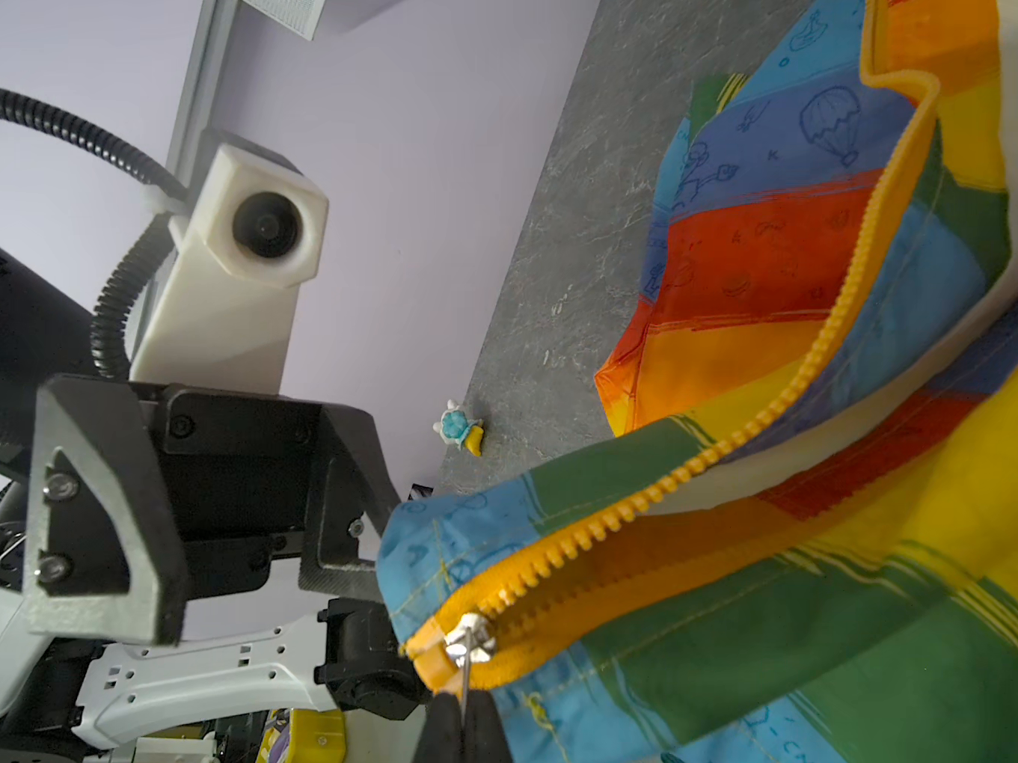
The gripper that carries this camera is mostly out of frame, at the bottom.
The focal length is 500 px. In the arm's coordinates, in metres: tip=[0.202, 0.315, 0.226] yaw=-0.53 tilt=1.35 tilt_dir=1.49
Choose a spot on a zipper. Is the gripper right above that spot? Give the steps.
Zipper: at (823, 357)
Spot straight below the gripper: (989, 752)
Error right in the picture ≈ 0.056 m (measured parallel to the ground, though from here the point appears left of the landing spot)
Error up in the picture ≈ 0.073 m
Picture right, in the arm's axes = (cos(yaw), sin(yaw)) = (cos(-0.53), sin(-0.53)) = (0.863, -0.506)
Picture up, in the arm's axes = (-sin(yaw), cos(yaw)) = (0.506, 0.863)
Move = error right × picture right + error up × picture up = 0.056 × (0.863, -0.506) + 0.073 × (0.506, 0.863) = (0.085, 0.035) m
Goal = tip + move = (0.202, 0.315) + (0.085, 0.035) = (0.287, 0.350) m
Distance to move = √(0.085² + 0.035²) = 0.092 m
Lined up (within 0.02 m)? 0.092 ≥ 0.02, so no
